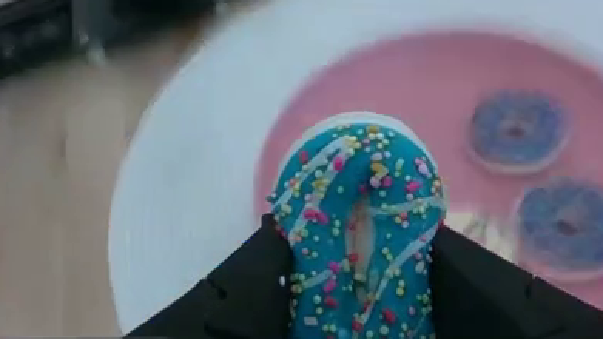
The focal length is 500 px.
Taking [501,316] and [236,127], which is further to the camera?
[236,127]

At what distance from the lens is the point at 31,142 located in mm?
340

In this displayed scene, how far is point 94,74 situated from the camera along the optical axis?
14.28 inches

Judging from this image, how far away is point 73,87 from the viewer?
1.183ft

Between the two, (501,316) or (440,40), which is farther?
(440,40)

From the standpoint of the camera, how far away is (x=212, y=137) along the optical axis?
0.309 meters

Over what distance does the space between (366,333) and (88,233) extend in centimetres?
24.8

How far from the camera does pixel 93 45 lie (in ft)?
1.147

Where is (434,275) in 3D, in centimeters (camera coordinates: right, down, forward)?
(2.3, 1.9, 8.9)

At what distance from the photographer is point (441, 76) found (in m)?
0.280

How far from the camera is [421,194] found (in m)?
0.088

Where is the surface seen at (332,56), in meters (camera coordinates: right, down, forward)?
(0.018, -0.067, 0.294)

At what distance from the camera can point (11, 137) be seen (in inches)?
13.64

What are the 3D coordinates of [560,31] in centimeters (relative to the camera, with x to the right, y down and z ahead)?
(14.4, -7.7, 27.5)

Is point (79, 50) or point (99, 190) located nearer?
point (99, 190)

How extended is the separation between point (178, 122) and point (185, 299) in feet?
0.861

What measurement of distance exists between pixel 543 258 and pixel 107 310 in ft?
0.709

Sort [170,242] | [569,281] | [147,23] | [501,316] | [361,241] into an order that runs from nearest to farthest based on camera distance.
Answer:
[501,316] < [361,241] < [569,281] < [170,242] < [147,23]

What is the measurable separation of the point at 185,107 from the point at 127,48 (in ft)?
0.283

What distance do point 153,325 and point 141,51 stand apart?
335mm

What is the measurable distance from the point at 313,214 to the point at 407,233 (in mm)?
17

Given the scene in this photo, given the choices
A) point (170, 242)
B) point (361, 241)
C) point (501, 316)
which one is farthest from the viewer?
point (170, 242)

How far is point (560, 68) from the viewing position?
26.3 centimetres
